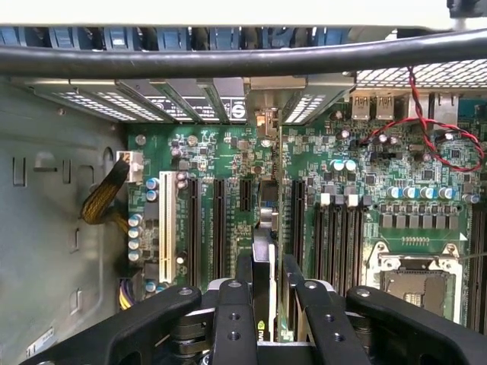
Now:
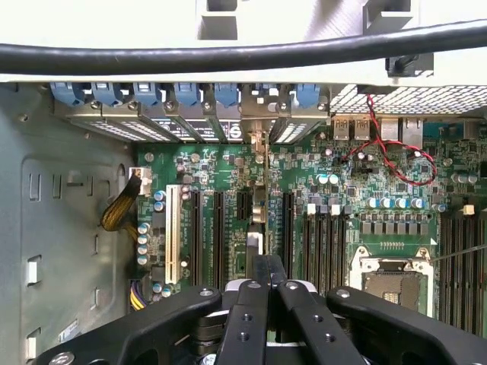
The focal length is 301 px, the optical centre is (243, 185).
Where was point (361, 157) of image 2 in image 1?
[382, 139]
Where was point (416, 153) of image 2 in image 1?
[447, 135]
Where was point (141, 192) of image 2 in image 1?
[131, 179]
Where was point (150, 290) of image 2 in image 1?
[143, 289]
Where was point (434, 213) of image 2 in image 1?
[464, 204]
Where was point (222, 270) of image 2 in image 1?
[223, 267]
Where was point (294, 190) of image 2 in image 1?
[305, 178]
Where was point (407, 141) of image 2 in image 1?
[440, 120]
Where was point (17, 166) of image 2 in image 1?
out of view
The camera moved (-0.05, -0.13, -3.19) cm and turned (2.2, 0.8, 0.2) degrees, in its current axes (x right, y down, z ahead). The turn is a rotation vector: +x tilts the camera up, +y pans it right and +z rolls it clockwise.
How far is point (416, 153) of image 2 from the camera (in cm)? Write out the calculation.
Same point in image 1: (447, 135)
Lens distortion: small
Without the rotation = (447, 135) rotated by (-2.2, -0.8, -0.2) degrees = (440, 147)
Disparity in x = 440 − 416 = 24 px
Pixels from centre = 440 − 243 = 197 px
Depth = (focal length × move right − pixels from centre × move ahead) ÷ disparity = (301 × (-0.05) − 197 × (-3.19)) ÷ 24 = (-15.05 − (-628.43)) ÷ 24 = 613.38 ÷ 24 = 25.6 cm
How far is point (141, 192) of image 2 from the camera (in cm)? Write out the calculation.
Same point in image 1: (131, 179)
Lens distortion: small
Without the rotation = (131, 179) rotated by (-2.2, -0.8, -0.2) degrees = (126, 191)
Disparity in x = 126 − 141 = -15 px
Pixels from centre = 126 − 243 = -117 px
Depth = (focal length × move right − pixels from centre × move ahead) ÷ disparity = (301 × (-0.05) − (-117) × (-3.19)) ÷ (-15) = (-15.05 − 373.23) ÷ (-15) = -388.28 ÷ (-15) = 25.9 cm
